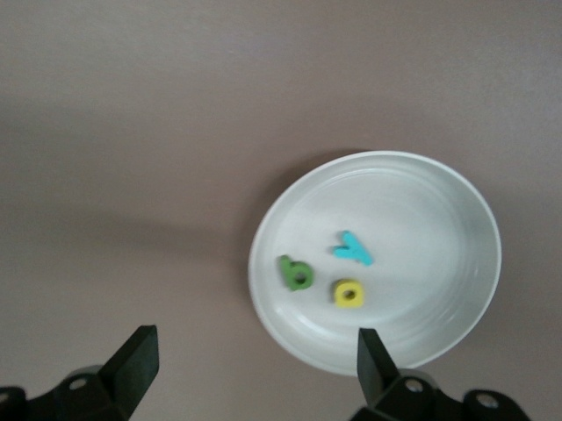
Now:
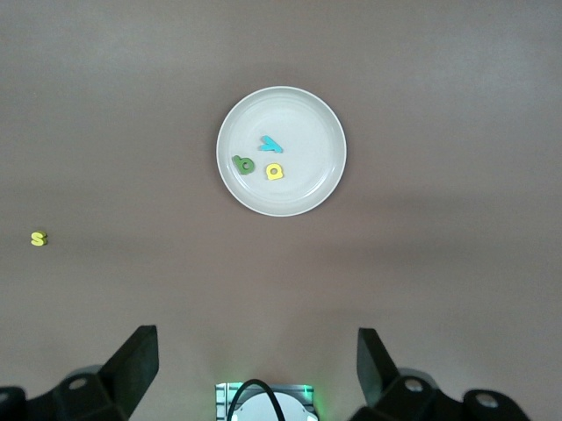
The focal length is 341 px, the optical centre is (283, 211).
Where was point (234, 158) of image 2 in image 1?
[280, 259]
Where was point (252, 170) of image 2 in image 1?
[309, 285]
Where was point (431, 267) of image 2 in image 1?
out of view
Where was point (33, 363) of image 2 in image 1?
out of view
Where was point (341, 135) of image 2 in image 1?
[493, 258]
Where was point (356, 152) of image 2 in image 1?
[500, 281]
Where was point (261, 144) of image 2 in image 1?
[335, 244]
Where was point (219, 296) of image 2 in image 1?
out of view
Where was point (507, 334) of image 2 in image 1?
out of view
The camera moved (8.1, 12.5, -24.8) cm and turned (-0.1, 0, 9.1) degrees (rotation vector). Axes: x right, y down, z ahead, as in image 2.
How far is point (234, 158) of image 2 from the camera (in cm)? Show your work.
In image 1: (280, 259)
Lens distortion: small
With the camera's turn undone = (280, 259) rotated by (0.1, 0, -9.1) degrees = (288, 258)
Shift in y = 258 − 158 = 100 px
Pixels from centre = 258 − 211 = 47 px
Depth = (focal length × move down − pixels from centre × move ahead) / shift = (341 × 12.5 − 47 × (-24.8)) / 100 = (4262.5 − (-1165.6)) / 100 = 5428.1 / 100 = 54.3 cm
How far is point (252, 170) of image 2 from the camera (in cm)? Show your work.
In image 1: (309, 285)
Lens distortion: small
With the camera's turn undone = (309, 285) rotated by (0.1, 0, -9.1) degrees = (320, 279)
Shift in y = 279 − 170 = 109 px
Pixels from centre = 279 − 211 = 68 px
Depth = (focal length × move down − pixels from centre × move ahead) / shift = (341 × 12.5 − 68 × (-24.8)) / 109 = (4262.5 − (-1686.4)) / 109 = 5948.9 / 109 = 54.6 cm
